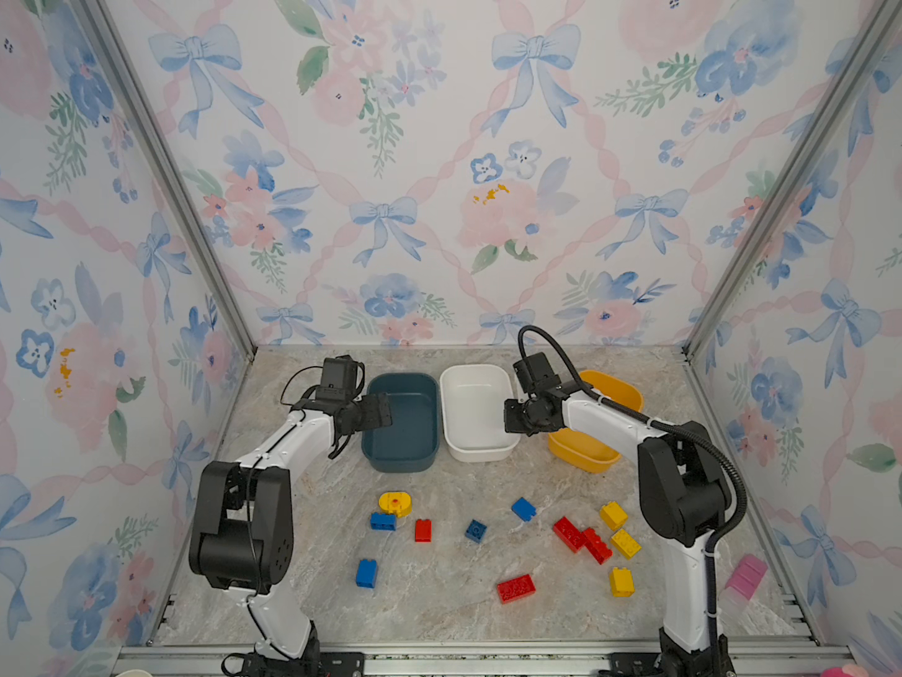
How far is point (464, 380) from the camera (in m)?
1.09
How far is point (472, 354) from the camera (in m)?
1.22
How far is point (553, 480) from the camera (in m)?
0.99
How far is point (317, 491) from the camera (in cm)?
96.7
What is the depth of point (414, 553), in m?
0.89
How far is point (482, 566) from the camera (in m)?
0.87
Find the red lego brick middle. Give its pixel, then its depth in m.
(592, 543), 0.870 m
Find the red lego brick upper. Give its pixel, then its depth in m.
(562, 529), 0.902 m
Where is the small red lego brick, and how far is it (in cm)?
(423, 532), 91.2 cm
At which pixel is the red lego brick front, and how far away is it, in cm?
(517, 588), 83.3 cm
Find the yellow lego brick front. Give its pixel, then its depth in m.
(622, 579), 0.834 m
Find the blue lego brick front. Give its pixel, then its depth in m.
(366, 576), 0.844 m
